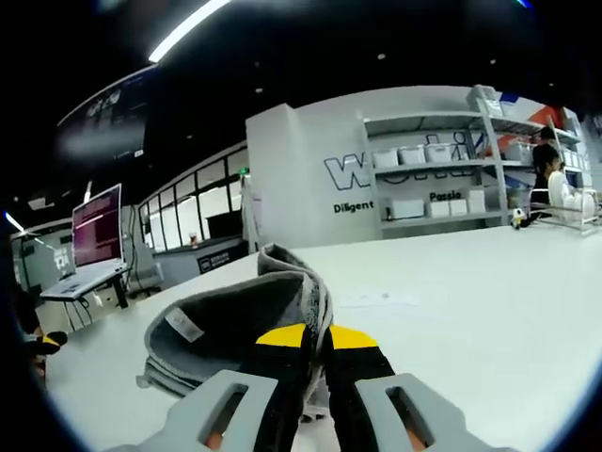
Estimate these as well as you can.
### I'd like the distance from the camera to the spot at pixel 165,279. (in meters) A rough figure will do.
2.19

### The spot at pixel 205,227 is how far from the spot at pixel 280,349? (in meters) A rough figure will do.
4.73

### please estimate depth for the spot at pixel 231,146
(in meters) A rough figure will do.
3.49

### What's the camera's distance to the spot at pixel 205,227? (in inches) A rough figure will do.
162

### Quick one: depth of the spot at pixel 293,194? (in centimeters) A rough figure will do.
268

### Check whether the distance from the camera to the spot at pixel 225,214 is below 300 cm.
No.

